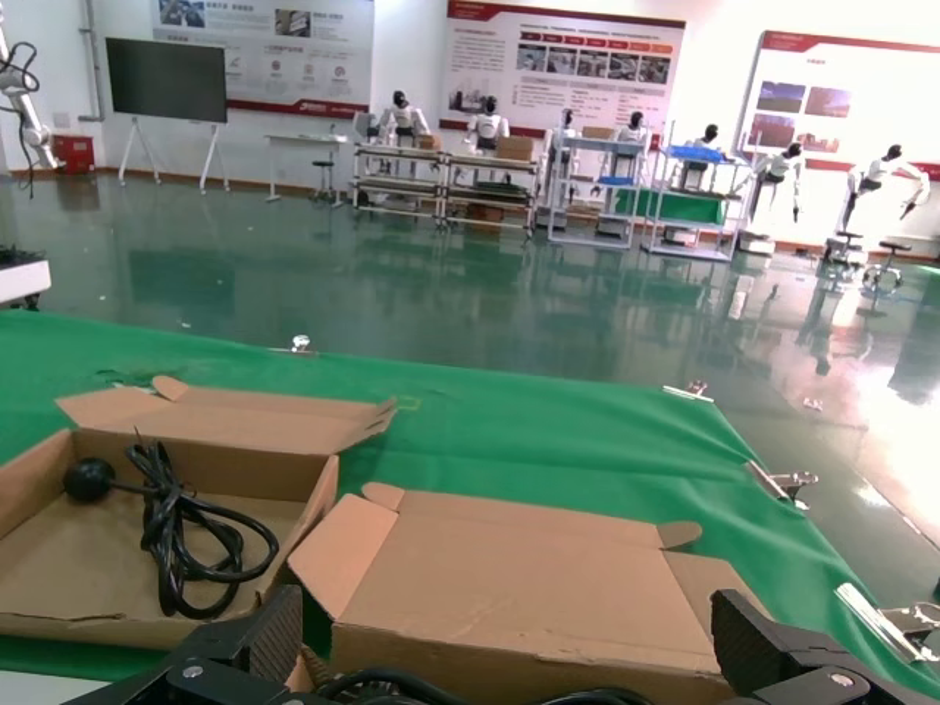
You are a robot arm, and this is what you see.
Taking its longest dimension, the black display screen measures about 130.4 centimeters.
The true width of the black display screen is 79.2 centimeters.
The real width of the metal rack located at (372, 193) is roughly 107.5 centimeters.
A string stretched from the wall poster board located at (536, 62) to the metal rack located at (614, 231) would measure 215.6 centimeters.
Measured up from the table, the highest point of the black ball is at 3.2 centimeters.
